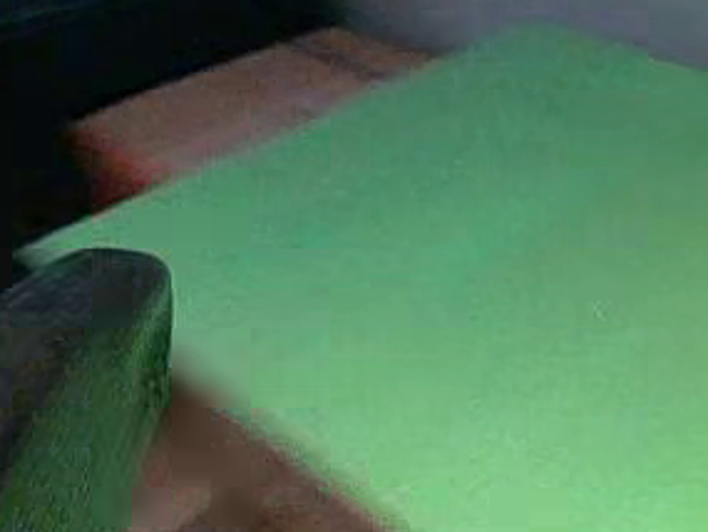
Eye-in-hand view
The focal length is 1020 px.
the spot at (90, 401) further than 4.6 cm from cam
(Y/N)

Y

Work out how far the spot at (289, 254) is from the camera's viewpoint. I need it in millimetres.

about 550 mm

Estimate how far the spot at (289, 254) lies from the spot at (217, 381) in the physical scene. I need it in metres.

about 0.099 m

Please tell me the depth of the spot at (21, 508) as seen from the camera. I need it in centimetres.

about 7.0 cm

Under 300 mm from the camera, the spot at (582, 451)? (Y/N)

N

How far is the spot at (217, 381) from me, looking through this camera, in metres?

about 0.477 m

